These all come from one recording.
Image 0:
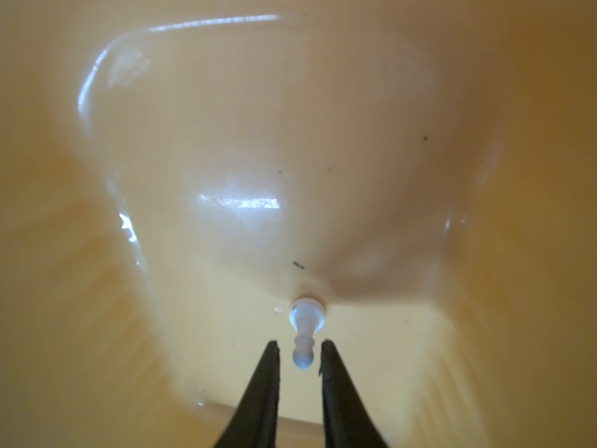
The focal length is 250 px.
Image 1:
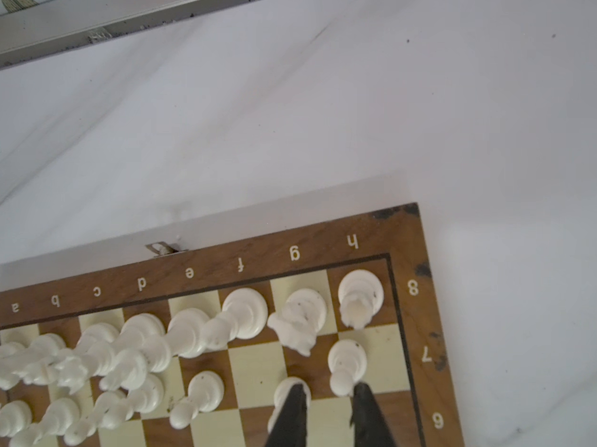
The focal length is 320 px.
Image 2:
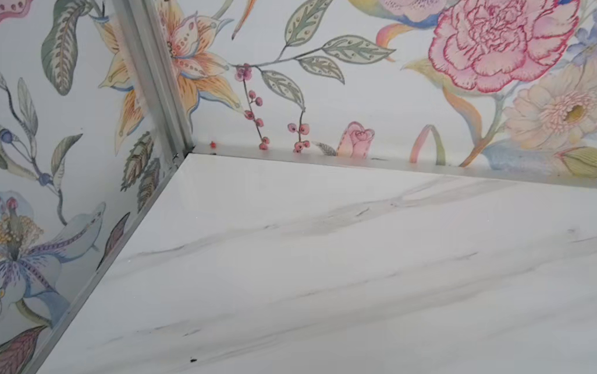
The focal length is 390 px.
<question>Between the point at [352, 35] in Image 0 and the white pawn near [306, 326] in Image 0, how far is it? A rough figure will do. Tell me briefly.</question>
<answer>approx 10 cm</answer>
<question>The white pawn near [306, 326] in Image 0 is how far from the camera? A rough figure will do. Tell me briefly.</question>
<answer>Estimated at 11 cm.</answer>
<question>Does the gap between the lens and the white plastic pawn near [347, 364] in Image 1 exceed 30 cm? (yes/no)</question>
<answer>no</answer>
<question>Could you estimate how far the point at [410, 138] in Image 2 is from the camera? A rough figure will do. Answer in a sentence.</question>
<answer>The depth is 55 cm.</answer>
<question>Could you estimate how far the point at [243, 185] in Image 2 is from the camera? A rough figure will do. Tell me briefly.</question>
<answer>Roughly 53 cm.</answer>
